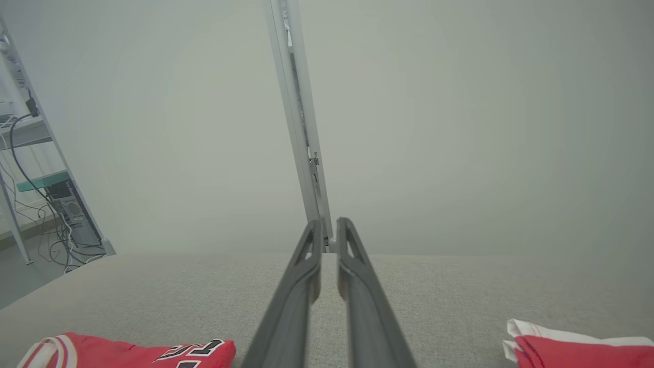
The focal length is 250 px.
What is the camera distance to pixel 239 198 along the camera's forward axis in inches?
31.46

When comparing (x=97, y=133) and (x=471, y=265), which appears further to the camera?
(x=97, y=133)

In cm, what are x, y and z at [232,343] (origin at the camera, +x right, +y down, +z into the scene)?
(-9.7, 14.1, 25.6)

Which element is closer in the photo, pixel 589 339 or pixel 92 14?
pixel 589 339

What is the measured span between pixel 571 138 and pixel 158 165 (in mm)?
1131

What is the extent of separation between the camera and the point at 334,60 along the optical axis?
1.916 feet

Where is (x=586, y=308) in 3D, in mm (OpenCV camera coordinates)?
(294, 117, 273)

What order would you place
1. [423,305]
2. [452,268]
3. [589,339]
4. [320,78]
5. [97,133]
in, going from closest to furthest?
[589,339]
[423,305]
[452,268]
[320,78]
[97,133]

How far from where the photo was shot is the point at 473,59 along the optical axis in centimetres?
50.7

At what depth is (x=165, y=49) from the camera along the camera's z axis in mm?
680

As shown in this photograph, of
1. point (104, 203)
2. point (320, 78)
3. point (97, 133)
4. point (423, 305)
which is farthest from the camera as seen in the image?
point (104, 203)

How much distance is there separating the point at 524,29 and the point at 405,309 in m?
0.567

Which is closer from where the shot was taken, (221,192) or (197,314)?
(197,314)

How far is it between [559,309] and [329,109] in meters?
0.567

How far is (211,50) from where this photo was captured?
25.44 inches

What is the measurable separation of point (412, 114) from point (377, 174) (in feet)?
0.530

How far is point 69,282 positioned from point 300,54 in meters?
0.727

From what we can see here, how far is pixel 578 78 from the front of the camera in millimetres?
464

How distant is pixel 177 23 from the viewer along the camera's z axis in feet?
2.110

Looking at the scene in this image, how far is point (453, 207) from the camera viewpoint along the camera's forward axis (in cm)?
62.8

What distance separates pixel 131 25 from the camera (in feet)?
2.236

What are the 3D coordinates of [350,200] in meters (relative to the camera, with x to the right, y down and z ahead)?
(0.064, -0.014, 0.705)

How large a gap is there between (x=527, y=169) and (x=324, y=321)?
0.556m
